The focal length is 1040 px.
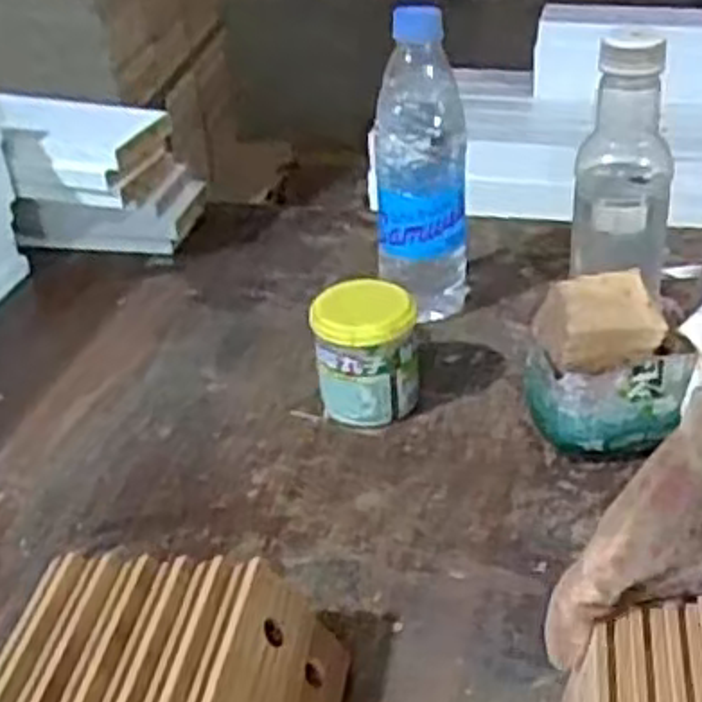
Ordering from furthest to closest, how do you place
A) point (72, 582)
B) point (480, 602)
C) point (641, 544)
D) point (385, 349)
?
point (385, 349), point (480, 602), point (72, 582), point (641, 544)

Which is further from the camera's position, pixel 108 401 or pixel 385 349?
pixel 108 401

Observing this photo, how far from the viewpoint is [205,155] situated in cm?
257.3

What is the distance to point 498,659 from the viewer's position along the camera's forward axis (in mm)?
504

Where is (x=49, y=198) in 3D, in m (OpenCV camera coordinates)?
(-0.225, -0.112, 0.841)

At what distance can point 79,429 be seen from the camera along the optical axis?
0.69m

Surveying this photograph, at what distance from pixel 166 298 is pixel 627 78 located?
37.8 cm

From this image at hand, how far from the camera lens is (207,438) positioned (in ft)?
2.22

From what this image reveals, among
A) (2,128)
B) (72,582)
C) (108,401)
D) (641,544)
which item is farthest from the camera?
(2,128)

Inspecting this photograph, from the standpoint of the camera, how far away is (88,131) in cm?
83.5

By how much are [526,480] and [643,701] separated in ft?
0.76

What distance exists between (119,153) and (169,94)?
1588 millimetres

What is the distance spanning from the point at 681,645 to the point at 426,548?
18.9 centimetres

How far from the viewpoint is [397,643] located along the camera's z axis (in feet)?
1.71

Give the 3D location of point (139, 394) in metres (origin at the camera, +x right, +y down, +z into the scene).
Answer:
(-0.141, 0.031, 0.724)

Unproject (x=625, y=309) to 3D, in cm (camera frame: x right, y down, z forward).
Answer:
(15.6, -2.3, 58.3)

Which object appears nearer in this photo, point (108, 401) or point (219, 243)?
point (108, 401)

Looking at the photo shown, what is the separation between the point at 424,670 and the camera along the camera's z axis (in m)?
0.51

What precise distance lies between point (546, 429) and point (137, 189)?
405mm

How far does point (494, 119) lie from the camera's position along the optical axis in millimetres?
2185

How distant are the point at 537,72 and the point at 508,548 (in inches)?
69.46

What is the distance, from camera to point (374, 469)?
25.05 inches
